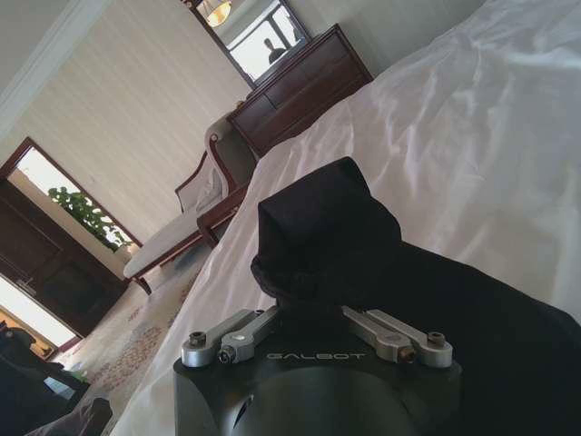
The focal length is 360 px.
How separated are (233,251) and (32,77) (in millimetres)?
3972

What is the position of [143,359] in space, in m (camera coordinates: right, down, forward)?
(-1.005, 0.972, 2.495)

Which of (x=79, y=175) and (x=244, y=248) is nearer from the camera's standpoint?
(x=244, y=248)

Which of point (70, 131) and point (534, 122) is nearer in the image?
point (534, 122)

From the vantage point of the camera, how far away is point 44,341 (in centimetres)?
418.6

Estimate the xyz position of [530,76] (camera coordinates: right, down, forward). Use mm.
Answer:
(403, -239, 583)

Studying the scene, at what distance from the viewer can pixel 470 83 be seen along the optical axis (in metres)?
0.74

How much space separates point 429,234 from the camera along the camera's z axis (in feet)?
1.44

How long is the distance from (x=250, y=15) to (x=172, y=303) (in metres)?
2.58

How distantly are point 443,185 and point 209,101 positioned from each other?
3355 mm

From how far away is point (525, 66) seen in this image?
2.055 ft

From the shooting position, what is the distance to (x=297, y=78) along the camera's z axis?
2.84m

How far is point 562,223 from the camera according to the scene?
1.085ft

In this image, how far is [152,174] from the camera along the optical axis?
13.002 feet

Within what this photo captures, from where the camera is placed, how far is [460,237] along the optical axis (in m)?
0.40

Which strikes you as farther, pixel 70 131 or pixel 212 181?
pixel 70 131

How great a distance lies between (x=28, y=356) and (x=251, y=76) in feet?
9.88

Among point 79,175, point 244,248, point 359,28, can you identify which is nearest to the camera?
point 244,248

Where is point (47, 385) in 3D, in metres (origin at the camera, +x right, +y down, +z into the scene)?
(-1.911, 1.314, 2.826)

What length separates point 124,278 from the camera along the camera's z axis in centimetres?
496.5

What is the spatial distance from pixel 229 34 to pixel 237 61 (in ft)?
0.74

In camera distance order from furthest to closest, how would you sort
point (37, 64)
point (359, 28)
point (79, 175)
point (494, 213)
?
point (79, 175) > point (37, 64) > point (359, 28) > point (494, 213)

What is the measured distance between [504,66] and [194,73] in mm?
3201
